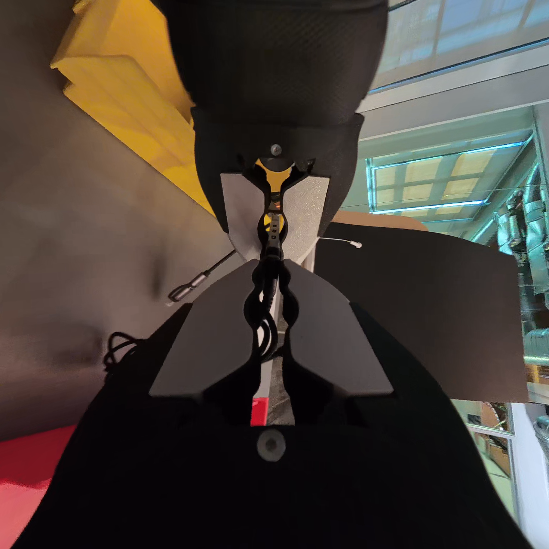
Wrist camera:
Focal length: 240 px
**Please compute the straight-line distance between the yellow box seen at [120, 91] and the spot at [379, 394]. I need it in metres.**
0.271

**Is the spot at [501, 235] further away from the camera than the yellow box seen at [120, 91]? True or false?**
true

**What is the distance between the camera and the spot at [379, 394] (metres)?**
0.064

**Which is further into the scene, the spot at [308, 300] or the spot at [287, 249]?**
spot at [287, 249]

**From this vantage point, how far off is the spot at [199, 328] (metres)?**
0.084

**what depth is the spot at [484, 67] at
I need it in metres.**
2.489

